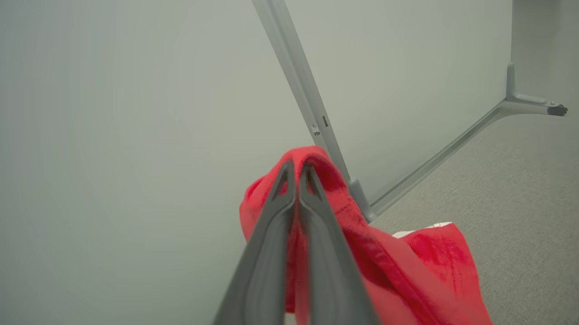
Input: What's the camera depth reading for the surface at (432,37)?
Output: around 67.9cm
Input: Which one is more in the foreground, the surface at (389,63) or the surface at (221,115)?
Output: the surface at (221,115)
Input: If you measured straight from the surface at (389,63) to the surface at (67,20) with a ruler, what would you get?
Output: around 72.9cm
Input: Is the surface at (67,20) nearer the camera than the surface at (383,181) is?
Output: yes
